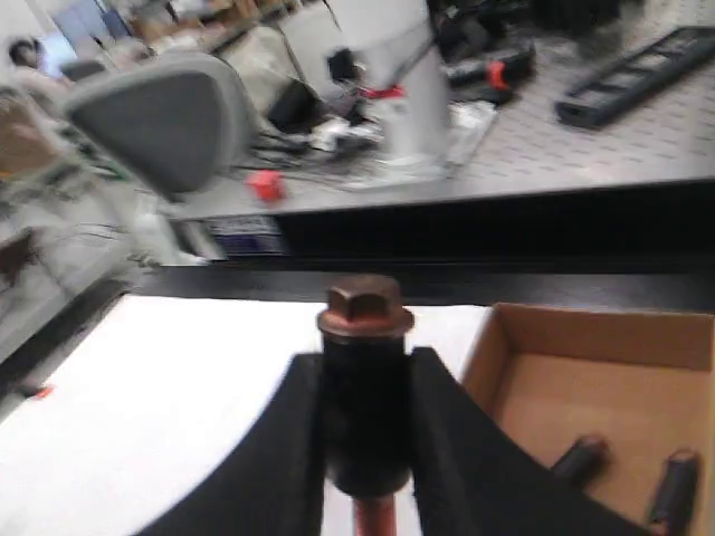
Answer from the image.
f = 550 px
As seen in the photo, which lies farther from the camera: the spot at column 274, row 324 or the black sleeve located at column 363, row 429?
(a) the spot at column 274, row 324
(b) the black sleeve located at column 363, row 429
a
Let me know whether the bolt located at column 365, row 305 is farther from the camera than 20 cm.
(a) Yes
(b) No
b
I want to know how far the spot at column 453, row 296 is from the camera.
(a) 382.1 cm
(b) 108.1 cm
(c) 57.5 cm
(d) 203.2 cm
c
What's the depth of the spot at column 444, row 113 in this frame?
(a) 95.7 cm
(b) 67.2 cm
b
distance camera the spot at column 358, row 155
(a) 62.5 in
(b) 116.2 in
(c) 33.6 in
c
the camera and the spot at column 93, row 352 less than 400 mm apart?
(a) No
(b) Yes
a
